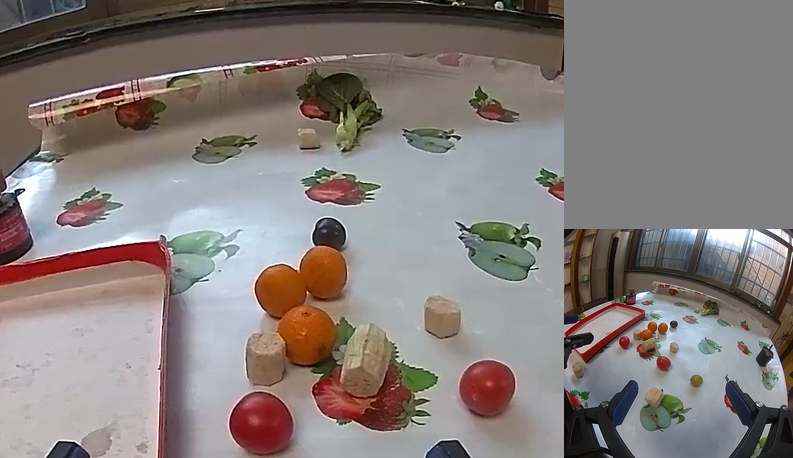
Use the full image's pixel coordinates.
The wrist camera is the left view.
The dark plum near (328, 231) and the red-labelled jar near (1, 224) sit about 30.1 centimeters from each other.
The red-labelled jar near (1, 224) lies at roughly 42.1 centimeters from the camera.
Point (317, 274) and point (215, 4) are 127.5 centimeters apart.
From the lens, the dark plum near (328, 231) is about 39.2 centimeters away.
